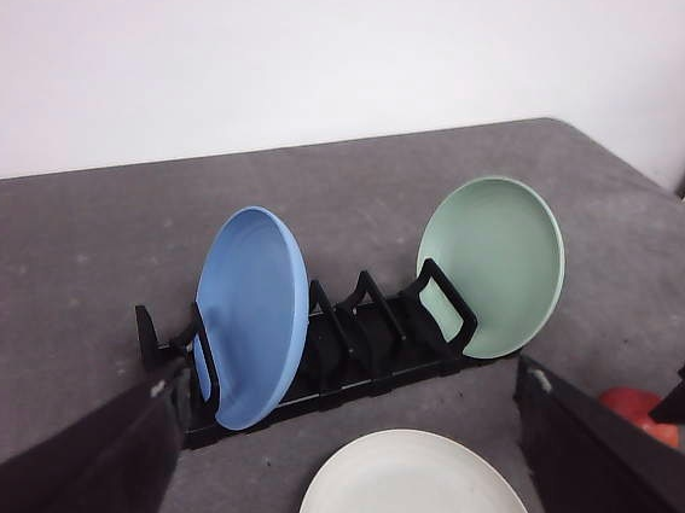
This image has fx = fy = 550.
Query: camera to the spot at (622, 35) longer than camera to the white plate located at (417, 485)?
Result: Yes.
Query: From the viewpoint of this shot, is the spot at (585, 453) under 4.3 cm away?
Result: No.
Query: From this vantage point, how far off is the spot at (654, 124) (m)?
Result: Around 1.312 m.
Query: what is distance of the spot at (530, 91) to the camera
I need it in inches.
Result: Around 42.4 in.
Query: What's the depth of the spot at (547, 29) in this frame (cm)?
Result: Around 98.9 cm.
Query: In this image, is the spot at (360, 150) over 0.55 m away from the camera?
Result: Yes.
